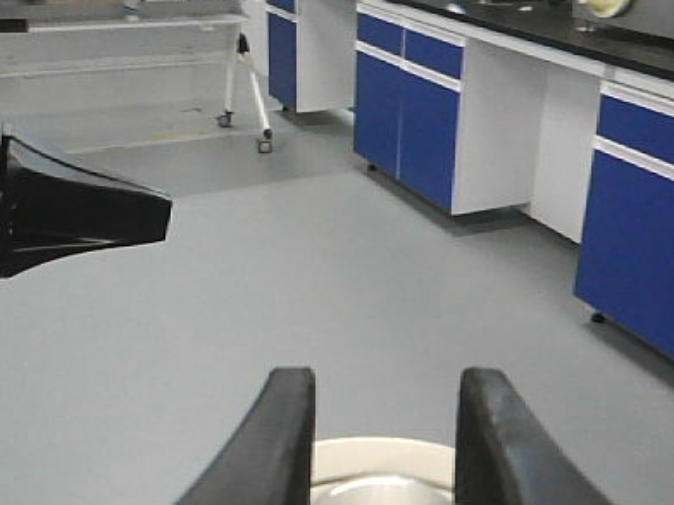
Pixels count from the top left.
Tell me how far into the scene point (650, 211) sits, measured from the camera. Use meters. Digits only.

2.000

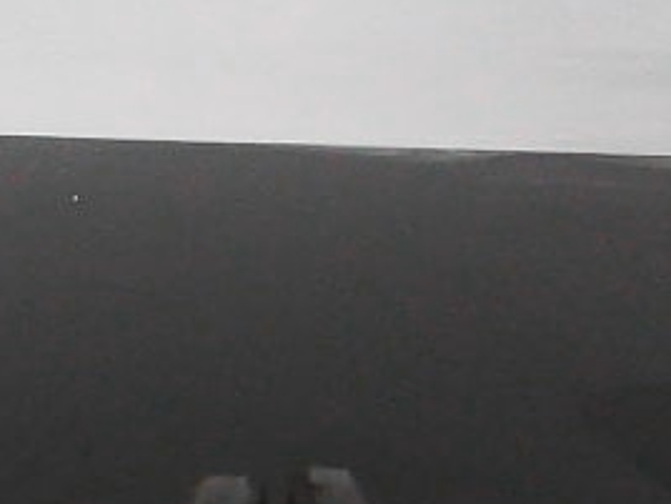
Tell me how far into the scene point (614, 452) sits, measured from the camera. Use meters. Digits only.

0.510

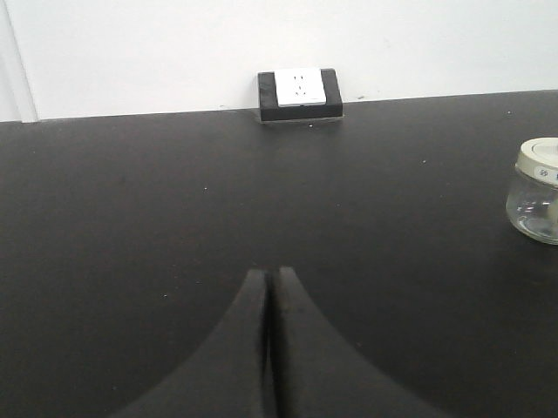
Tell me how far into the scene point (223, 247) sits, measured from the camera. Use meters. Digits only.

0.413

